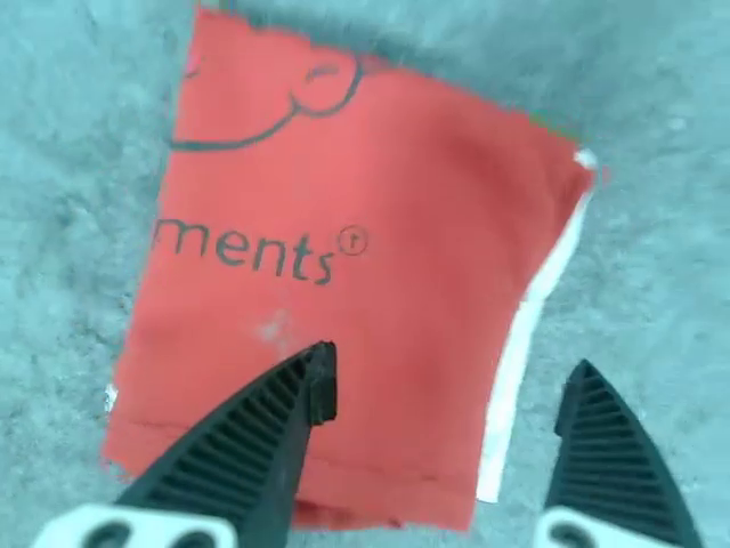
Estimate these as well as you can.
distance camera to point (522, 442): 10.1 in
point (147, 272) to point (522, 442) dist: 7.5 in
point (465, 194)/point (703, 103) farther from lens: Point (703, 103)
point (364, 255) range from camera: 7.5 in
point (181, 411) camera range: 7.4 in
